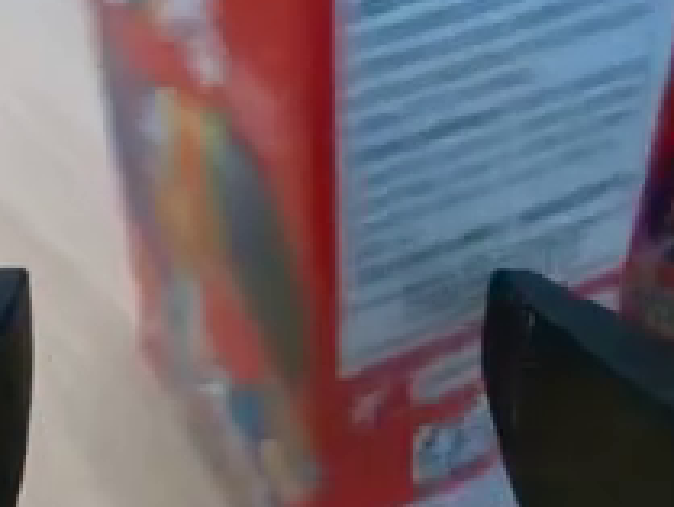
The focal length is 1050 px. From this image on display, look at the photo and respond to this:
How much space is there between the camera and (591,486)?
0.294ft

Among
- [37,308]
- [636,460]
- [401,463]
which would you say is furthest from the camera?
[37,308]

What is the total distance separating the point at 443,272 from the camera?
118mm

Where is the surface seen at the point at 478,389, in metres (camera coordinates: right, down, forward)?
(0.017, 0.016, 0.137)

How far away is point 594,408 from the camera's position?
88 mm

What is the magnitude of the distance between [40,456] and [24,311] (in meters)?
0.09

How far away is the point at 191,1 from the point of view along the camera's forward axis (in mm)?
107

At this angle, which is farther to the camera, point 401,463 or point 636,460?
point 401,463

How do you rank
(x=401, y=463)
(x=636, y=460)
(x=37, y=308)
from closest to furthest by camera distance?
(x=636, y=460), (x=401, y=463), (x=37, y=308)

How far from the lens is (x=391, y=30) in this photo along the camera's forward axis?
0.09 meters

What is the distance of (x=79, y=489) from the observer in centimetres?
17.4

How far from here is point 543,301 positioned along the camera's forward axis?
3.96 inches

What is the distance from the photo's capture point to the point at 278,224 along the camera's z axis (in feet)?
0.36

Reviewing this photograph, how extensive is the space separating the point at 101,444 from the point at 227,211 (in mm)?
74

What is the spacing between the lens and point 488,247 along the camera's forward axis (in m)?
0.12

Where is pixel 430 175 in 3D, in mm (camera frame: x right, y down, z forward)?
(9, -8, 107)

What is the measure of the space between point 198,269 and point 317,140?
0.05 metres

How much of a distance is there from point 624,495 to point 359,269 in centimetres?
3.5

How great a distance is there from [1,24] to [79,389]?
5.40 inches

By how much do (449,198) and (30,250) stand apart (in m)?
0.13

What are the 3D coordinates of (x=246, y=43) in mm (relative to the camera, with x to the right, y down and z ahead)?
(-9, -20, 98)

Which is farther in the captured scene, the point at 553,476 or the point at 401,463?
the point at 401,463
